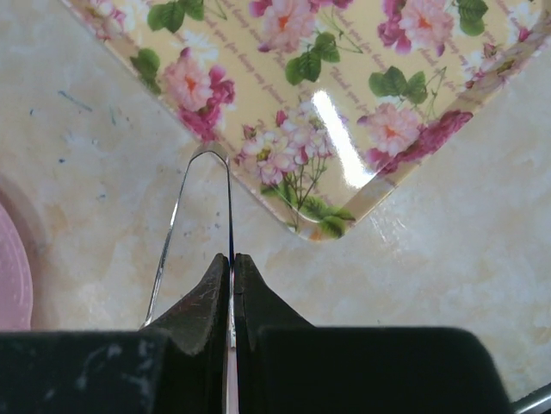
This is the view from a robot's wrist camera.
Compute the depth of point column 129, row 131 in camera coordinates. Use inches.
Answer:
9.0 in from the camera.
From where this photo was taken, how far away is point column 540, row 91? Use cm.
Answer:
Depth: 24.3 cm.
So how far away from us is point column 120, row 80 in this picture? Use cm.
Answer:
Approximately 22.5 cm.
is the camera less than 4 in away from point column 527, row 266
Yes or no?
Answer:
no
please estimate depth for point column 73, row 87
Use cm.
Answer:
22.4 cm, roughly.
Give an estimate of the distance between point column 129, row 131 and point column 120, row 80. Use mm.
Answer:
My estimate is 32 mm.
